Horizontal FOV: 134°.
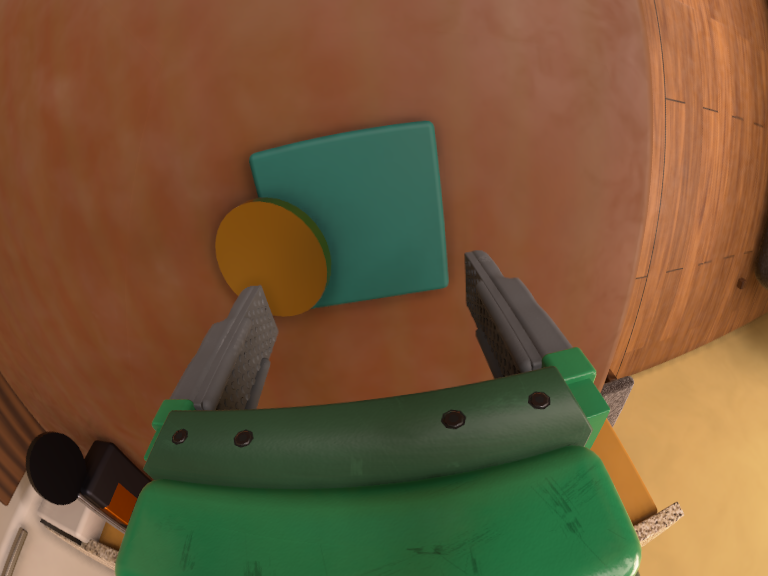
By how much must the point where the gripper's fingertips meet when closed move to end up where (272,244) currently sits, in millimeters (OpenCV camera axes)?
(-51, -26, 16)

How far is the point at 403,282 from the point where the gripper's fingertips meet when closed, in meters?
0.047

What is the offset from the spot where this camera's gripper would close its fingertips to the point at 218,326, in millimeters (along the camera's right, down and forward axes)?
(-57, 12, -35)

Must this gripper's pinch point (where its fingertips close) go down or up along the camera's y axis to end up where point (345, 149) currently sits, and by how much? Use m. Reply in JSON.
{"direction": "up", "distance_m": 0.073}

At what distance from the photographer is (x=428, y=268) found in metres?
0.191

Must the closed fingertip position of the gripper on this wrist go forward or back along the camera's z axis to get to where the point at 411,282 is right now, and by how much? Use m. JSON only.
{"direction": "forward", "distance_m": 0.042}

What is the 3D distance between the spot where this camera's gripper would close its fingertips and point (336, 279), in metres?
0.044

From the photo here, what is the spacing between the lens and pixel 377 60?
0.461 ft

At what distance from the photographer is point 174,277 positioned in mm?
193

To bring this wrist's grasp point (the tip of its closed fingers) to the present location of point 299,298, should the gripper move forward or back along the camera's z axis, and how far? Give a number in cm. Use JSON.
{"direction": "forward", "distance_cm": 3.1}

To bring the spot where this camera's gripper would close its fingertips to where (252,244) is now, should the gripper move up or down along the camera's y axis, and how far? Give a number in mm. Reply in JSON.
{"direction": "up", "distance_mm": 27}

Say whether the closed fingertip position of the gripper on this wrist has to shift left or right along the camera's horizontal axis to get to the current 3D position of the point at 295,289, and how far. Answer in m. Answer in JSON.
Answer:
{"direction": "left", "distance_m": 0.041}

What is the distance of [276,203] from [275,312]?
0.226ft

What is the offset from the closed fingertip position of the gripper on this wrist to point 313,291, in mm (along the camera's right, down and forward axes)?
(-30, -1, 27)

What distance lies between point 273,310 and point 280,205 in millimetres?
67

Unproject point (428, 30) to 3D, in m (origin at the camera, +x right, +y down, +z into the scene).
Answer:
(0.023, -0.133, 0.133)

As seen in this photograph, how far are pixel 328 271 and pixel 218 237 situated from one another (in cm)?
6.9

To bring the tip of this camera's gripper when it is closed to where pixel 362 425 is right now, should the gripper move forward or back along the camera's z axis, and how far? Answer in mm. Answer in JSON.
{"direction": "back", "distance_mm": 93}

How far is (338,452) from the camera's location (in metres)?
0.055

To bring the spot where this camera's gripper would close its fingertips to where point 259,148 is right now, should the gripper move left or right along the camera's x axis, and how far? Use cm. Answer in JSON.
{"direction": "left", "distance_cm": 5.9}
